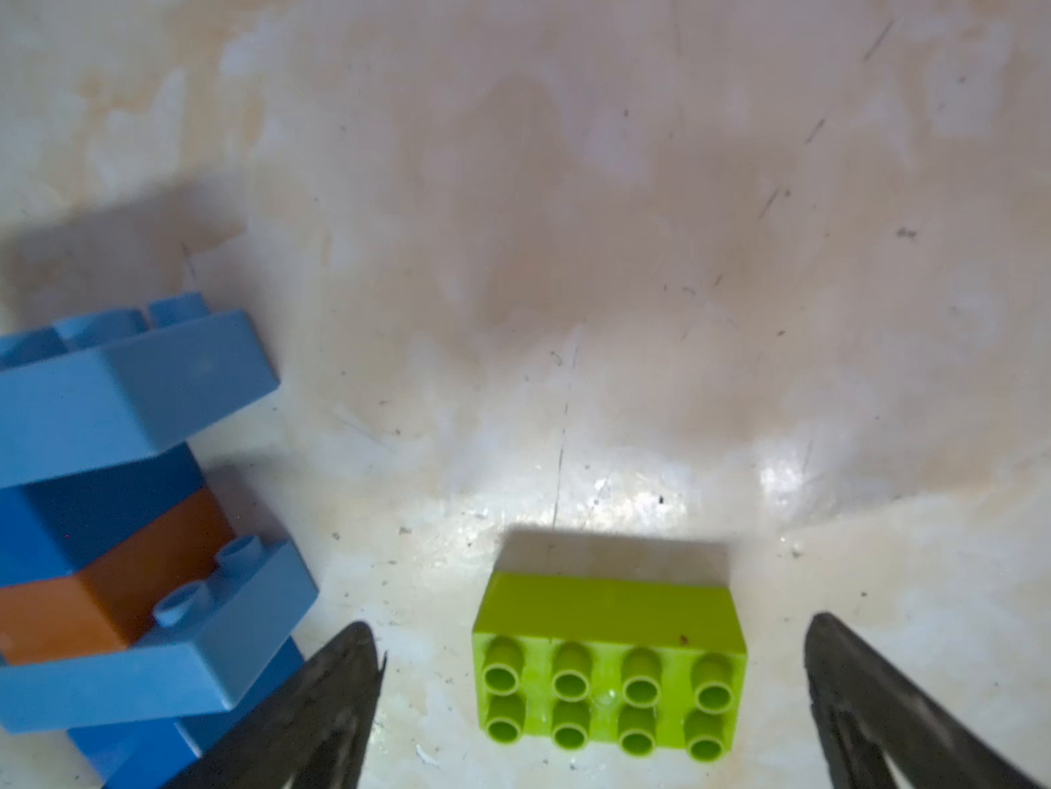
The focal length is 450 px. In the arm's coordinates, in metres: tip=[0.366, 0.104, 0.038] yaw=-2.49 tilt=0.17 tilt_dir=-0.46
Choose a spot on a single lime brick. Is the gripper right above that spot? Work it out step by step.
Single lime brick: at (608, 668)
Where the gripper would land: (600, 557)
Error right in the image: about 0.003 m
Error up in the image: about -0.015 m
Image right, in the arm's axes = (cos(yaw), sin(yaw)) = (cos(-2.49), sin(-2.49)) = (-0.795, -0.606)
Image up, in the arm's axes = (-sin(yaw), cos(yaw)) = (0.606, -0.795)
Move = error right * image right + error up * image up = 0.003 * (-0.795, -0.606) + (-0.015) * (0.606, -0.795) = (-0.011, 0.010) m
New position = tip + move = (0.366, 0.104) + (-0.011, 0.010) = (0.355, 0.114) m
Length of the move = sqrt((-0.011)^2 + 0.010^2) = 0.015 m
Lined up (within 0.02 m)? 0.015 < 0.02, so yes
